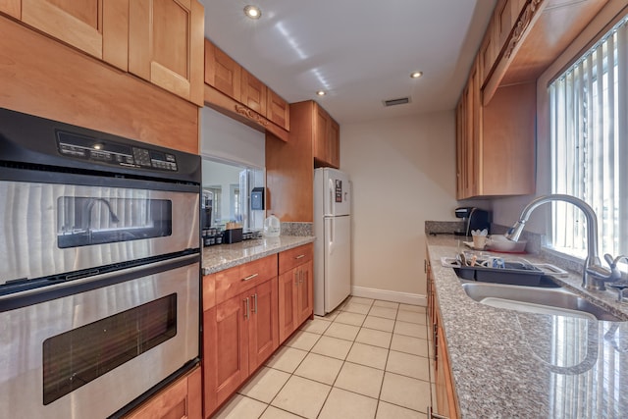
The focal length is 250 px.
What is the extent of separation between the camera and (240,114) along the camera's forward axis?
211 cm

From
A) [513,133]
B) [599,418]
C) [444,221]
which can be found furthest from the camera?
[444,221]

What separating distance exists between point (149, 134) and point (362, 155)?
2738 mm

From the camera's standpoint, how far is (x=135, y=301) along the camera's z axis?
98 centimetres

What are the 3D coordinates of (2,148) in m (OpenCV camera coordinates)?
(-0.82, -0.16, 0.67)

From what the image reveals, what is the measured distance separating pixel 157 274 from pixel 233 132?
1.67 m

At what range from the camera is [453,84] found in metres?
2.41

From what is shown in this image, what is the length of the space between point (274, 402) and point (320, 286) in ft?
4.26

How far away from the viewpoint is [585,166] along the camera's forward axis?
1.30 meters

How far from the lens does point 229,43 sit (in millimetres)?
1797

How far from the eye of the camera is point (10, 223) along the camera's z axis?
0.69 m

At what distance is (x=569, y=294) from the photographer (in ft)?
3.36

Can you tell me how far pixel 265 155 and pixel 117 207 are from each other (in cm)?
209

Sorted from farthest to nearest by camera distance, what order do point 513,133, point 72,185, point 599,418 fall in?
point 513,133 → point 72,185 → point 599,418

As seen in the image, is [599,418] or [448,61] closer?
[599,418]

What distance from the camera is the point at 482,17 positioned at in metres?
1.54

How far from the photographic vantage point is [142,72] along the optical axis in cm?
104

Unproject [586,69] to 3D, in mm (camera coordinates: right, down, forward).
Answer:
(1333, -687, 1244)

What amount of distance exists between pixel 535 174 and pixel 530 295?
3.39 ft

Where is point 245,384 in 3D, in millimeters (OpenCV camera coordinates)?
(-472, 1210, 1760)

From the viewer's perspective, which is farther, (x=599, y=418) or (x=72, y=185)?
(x=72, y=185)

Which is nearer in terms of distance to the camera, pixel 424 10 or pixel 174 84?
pixel 174 84

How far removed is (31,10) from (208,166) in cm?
149
